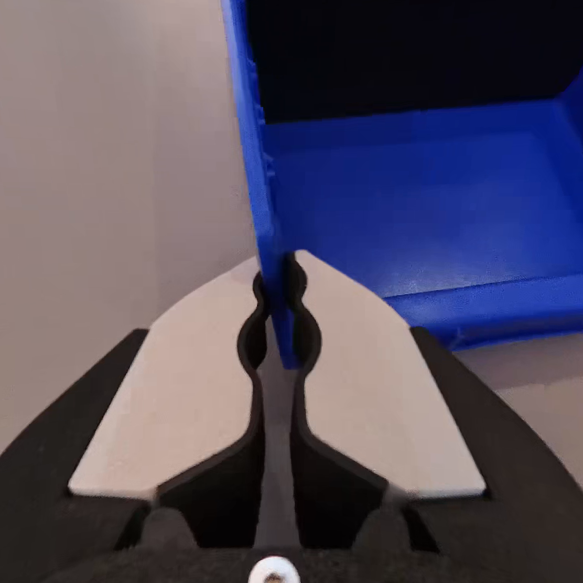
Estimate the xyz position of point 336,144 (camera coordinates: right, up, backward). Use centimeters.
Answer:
(2.6, 8.5, -24.5)

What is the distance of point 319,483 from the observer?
7.1cm

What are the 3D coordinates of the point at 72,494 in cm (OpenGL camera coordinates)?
(-3.2, -3.0, -6.2)

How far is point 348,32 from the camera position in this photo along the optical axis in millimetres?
202

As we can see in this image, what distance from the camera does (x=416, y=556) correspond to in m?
0.052

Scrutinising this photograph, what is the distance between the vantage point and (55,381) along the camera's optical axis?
0.185 metres

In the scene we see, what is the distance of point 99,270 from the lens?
20.8cm

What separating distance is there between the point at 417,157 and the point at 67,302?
202mm

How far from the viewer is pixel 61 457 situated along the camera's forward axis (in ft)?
0.217

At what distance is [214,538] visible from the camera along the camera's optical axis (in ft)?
0.529

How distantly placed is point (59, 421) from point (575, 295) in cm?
16.5

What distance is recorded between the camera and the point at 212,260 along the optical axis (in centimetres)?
21.3

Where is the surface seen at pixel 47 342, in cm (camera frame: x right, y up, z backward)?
(-11.3, -2.3, -19.2)

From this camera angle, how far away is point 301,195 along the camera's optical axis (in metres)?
0.232
